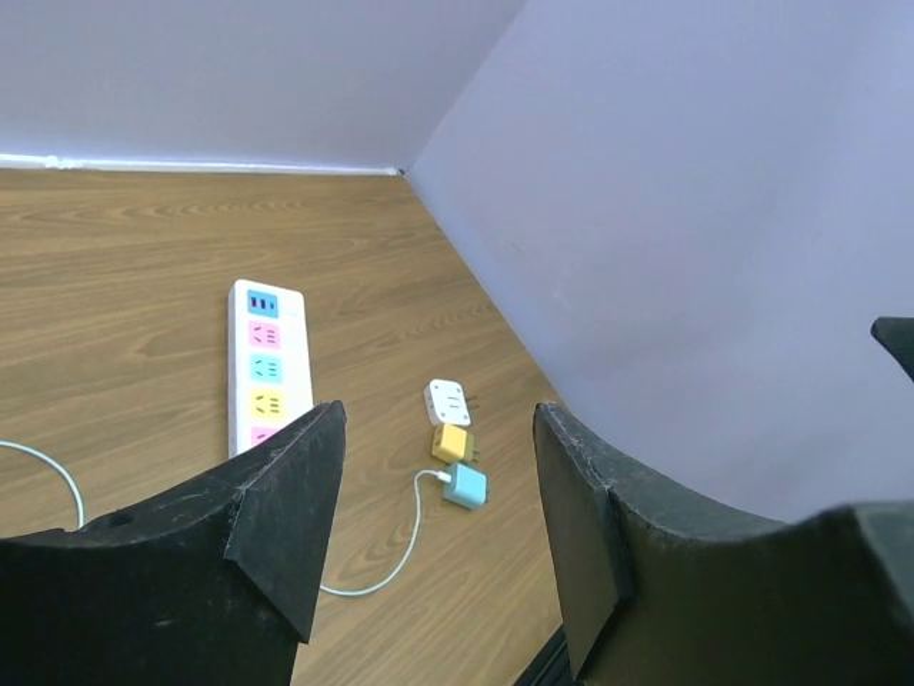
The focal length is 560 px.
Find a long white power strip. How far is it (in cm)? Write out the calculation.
Position in the image: (267, 327)
Edges: (229, 368), (309, 368)
Apparent size = 309 − 229 = 80 px
Actual size ≈ 8.0 cm
Depth = focal length × actual size / apparent size = 560 × 8.0 / 80 = 56.0 cm
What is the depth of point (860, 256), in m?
0.651
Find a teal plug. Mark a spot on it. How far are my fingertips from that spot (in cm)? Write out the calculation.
Where the fingertips would meet: pixel (439, 412), depth ≈ 14.9 cm
Teal plug: pixel (467, 486), depth ≈ 64.0 cm
Forward = object depth − fingertip depth = 64.0 − 14.9 = 49.1 cm
Right of the fingertips ≈ 1.3 cm
Down from the fingertips ≈ 13.9 cm
Straight-line distance = √(forward² + right² + down²) = √(49.1² + 1.3² + 13.9²) = 51.0 cm
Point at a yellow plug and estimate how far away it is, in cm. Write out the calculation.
Position in the image: (454, 443)
Edges: (433, 444), (474, 444)
Apparent size = 474 − 433 = 41 px
Actual size ≈ 5.2 cm
Depth = focal length × actual size / apparent size = 560 × 5.2 / 41 = 71.0 cm
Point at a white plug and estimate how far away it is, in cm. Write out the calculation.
Position in the image: (446, 403)
Edges: (442, 380), (450, 424)
Apparent size = √((450 − 442)² + (424 − 380)²) = 45 px
Actual size ≈ 6.0 cm
Depth = focal length × actual size / apparent size = 560 × 6.0 / 45 = 74.7 cm
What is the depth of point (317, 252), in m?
0.750
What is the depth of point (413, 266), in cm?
86.1
